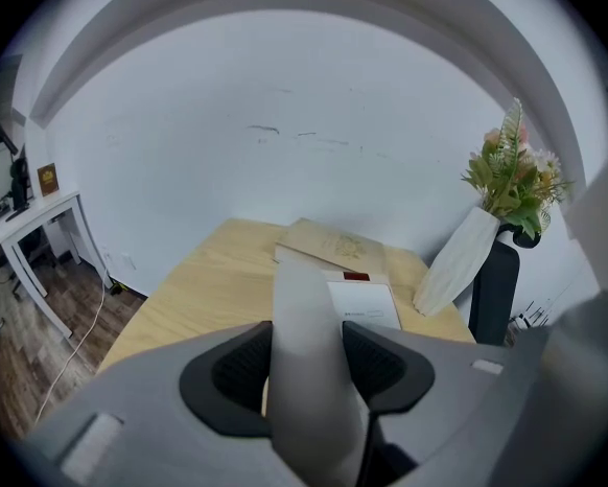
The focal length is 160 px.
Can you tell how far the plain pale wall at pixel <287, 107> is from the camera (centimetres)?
30.9 centimeters
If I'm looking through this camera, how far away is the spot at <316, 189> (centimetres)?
40.7 centimeters
